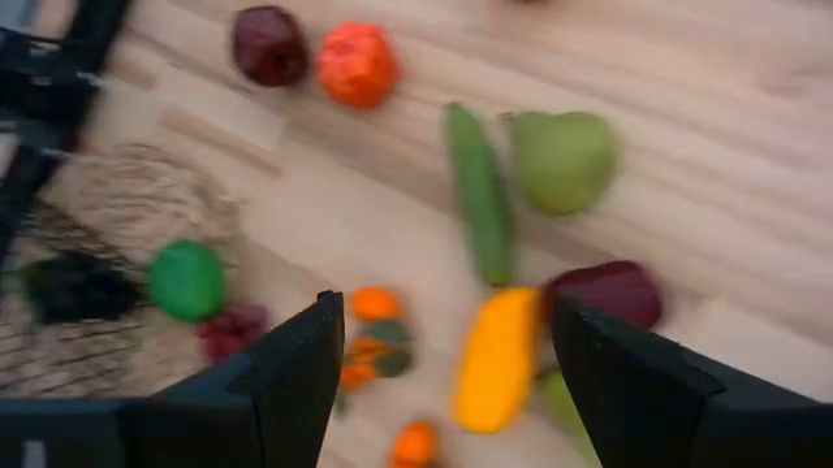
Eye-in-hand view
From the camera's view, which side of the dark red fruit at (270, 51) faces away from the green pear at (562, 142), left or right, so a sideways reach there won't hit the green pear at (562, 142)? Answer: left
To close the horizontal gap between the yellow squash at (496, 376) and the gripper by moving only the gripper, should it be shifted left or right? Answer: right
A point one quarter of the way from the dark red fruit at (270, 51) toward the green pear at (562, 142) lies on which side of the dark red fruit at (270, 51), right or left? Answer: right
A graduated filter darkens the photo progressively toward its top edge. Which of the yellow squash at (496, 376) or the cucumber at (482, 195) gets darkened more? Answer: the cucumber
Which sideways error, right or left from the camera's view, does the yellow squash at (496, 376) have when the gripper is the reference? Answer: right
